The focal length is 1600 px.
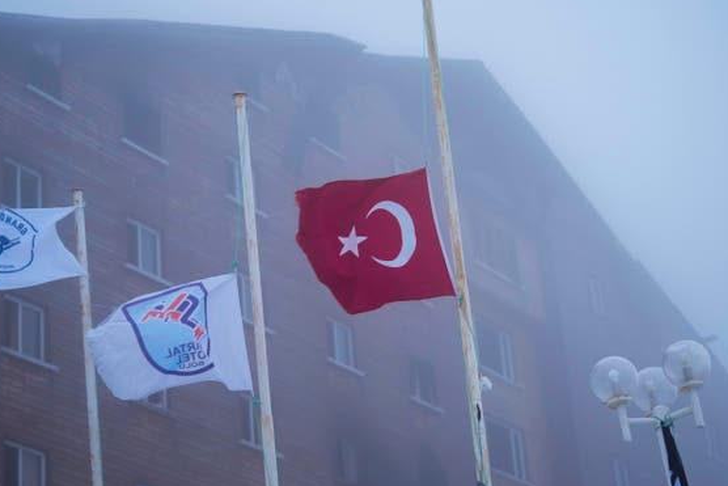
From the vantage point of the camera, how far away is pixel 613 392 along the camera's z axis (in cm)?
1853

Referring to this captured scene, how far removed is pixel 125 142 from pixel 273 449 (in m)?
16.5

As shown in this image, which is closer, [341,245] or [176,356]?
[341,245]

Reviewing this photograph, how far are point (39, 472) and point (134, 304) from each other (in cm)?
972

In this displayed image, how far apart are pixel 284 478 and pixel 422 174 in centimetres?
1962

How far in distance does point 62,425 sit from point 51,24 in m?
8.51

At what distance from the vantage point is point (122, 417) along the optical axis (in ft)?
103

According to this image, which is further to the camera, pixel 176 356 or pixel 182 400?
pixel 182 400

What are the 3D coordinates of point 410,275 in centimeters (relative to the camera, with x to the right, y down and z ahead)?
(48, 34, 1651)

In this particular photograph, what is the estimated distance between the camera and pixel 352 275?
16.7 meters

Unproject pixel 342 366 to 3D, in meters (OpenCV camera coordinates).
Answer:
(-0.52, 2.97, 38.78)

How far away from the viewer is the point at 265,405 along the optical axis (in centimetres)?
1926

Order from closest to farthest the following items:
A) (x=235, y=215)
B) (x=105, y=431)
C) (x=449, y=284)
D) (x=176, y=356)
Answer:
(x=449, y=284) < (x=176, y=356) < (x=105, y=431) < (x=235, y=215)

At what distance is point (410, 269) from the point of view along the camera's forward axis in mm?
16527

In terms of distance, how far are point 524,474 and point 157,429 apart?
1607cm

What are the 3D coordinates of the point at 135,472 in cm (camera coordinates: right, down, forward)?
(-444, 445, 3122)

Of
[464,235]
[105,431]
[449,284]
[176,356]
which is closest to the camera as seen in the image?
[449,284]

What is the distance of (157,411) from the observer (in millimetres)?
32343

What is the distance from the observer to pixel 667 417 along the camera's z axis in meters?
18.4

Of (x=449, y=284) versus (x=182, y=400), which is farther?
(x=182, y=400)

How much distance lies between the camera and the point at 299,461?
36.1 metres

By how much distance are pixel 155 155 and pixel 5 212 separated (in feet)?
43.7

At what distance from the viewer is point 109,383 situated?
66.6 feet
